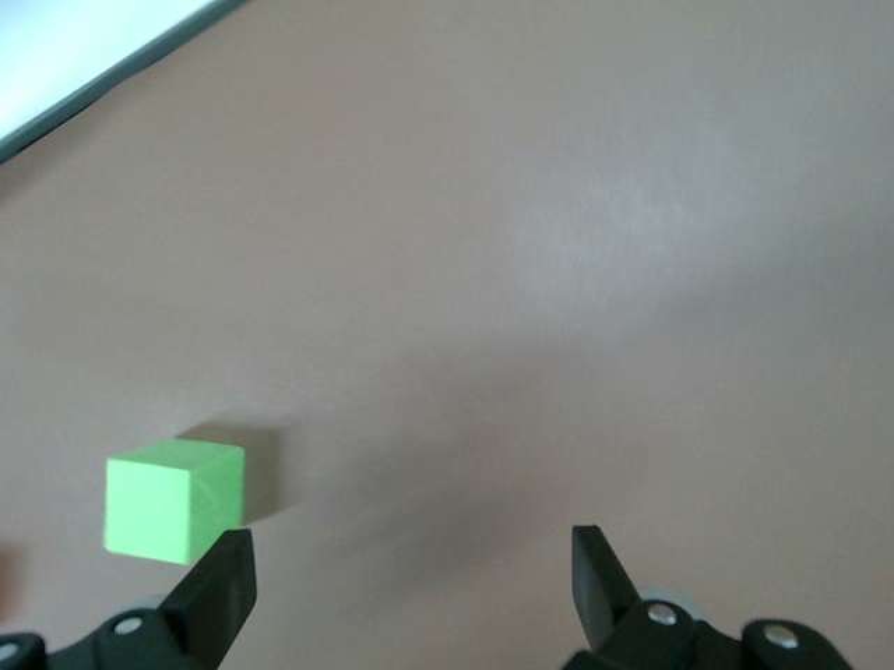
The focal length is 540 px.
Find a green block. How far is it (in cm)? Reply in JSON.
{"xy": [175, 497], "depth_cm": 33.8}
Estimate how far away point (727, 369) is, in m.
0.338
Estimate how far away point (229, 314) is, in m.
0.391
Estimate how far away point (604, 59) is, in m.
0.342
